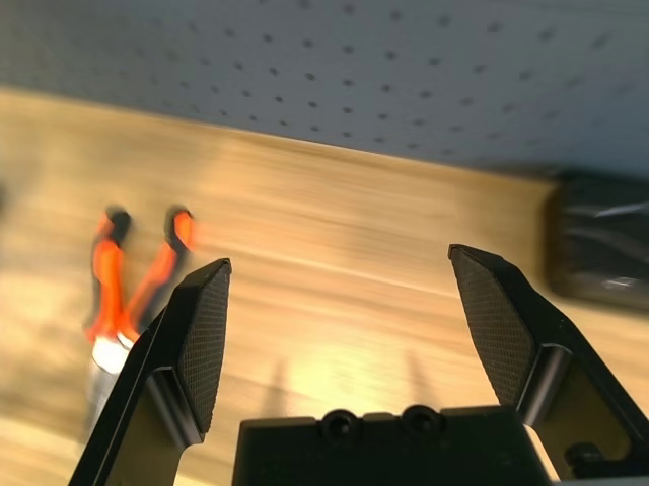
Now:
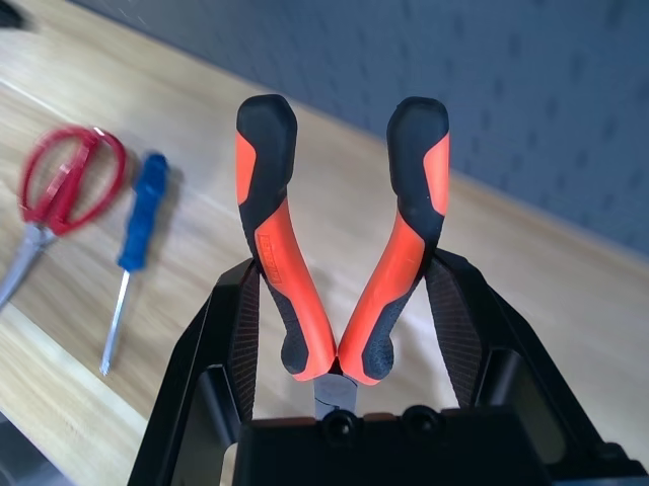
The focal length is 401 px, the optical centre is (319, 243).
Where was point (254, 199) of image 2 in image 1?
moved
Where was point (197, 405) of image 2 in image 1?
on the gripper
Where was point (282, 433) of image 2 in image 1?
on the gripper
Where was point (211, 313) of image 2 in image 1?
on the gripper
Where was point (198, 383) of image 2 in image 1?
on the gripper
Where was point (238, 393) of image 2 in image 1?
on the gripper
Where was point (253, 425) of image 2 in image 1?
on the gripper
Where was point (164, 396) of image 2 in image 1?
on the gripper
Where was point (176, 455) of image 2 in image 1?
on the gripper
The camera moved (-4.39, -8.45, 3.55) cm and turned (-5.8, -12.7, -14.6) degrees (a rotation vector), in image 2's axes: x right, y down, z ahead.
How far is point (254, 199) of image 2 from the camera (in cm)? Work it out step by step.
Same point in image 1: it moved, so can't triangulate
Estimated depth ≈ 11.2 cm
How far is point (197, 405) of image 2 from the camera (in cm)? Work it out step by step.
Same point in image 1: it moves with the camera, so can't triangulate
Estimated depth ≈ 7.9 cm
